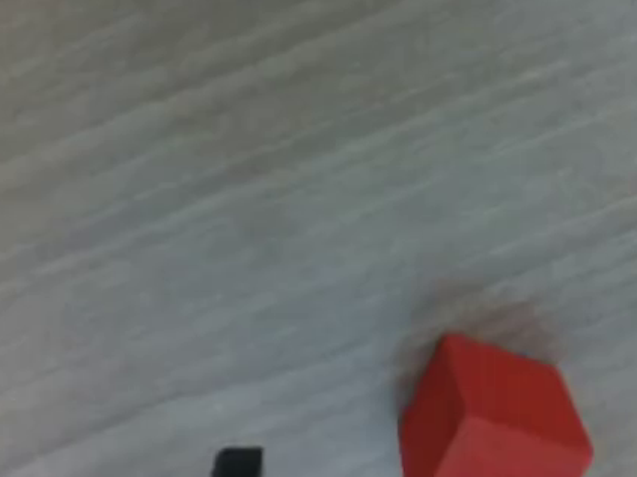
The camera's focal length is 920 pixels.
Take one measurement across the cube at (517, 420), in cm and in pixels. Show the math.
Real size ≈ 3.7 cm
Edges: (401, 420), (582, 420)
Size in the image = 582 - 401 = 181 px
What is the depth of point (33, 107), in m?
0.164
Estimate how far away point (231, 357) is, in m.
0.186
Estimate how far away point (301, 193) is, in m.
0.172
